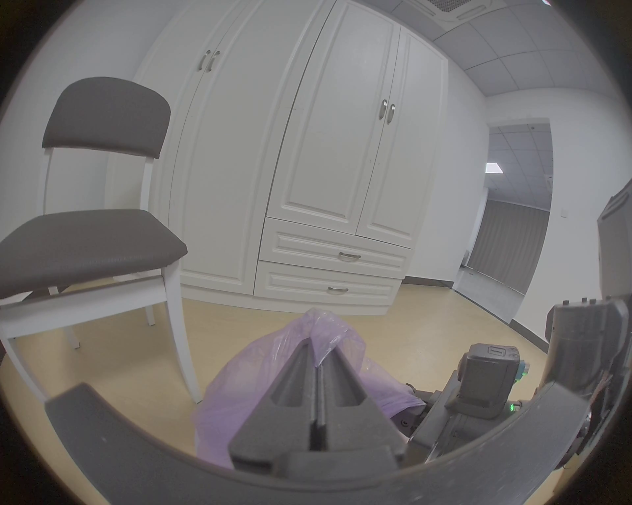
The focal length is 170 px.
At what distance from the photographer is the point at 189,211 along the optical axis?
1.852 feet

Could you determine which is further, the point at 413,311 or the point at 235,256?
the point at 413,311

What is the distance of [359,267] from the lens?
81.8 centimetres

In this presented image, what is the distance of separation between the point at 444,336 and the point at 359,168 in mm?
1106

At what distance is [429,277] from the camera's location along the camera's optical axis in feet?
5.794

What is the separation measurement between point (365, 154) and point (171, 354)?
105.5cm

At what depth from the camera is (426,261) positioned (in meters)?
1.674

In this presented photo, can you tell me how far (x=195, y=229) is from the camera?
59.2 centimetres

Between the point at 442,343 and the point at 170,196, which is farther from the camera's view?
the point at 442,343

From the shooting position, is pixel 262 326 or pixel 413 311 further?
pixel 413 311

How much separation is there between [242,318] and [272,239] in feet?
1.235

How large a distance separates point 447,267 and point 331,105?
2.192 m

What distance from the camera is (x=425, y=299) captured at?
138.7 centimetres

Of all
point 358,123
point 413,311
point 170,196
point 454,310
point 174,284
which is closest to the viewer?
point 174,284

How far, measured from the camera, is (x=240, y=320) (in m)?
0.677

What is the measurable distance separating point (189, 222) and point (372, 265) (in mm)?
850

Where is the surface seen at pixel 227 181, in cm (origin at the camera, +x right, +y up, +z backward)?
(-33.1, 26.8, -56.9)

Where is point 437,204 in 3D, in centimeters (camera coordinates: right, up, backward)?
(124.9, 49.2, -147.1)

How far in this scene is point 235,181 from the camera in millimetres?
575

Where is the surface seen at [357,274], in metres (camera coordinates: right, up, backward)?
(0.210, -0.105, -0.829)

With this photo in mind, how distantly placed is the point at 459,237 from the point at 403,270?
153.4 cm

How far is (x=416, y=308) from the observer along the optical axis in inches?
46.42

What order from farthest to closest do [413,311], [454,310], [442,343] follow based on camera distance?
1. [454,310]
2. [413,311]
3. [442,343]
